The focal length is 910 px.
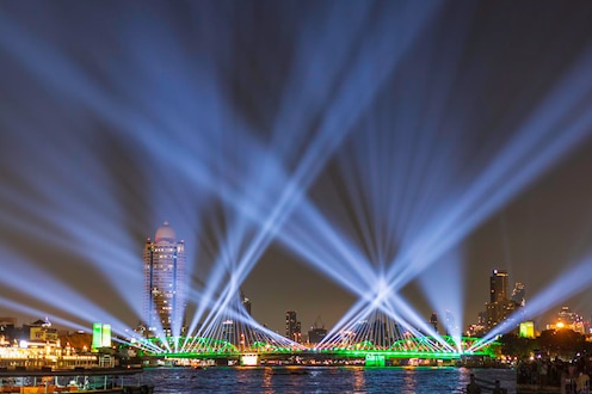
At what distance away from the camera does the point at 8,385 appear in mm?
77672

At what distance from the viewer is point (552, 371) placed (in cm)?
7567

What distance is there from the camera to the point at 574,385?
42.3 metres

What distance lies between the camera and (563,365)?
73.5 metres

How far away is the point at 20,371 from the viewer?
3017 inches

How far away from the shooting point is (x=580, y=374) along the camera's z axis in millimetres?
42694

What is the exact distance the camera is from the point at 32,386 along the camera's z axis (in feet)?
258
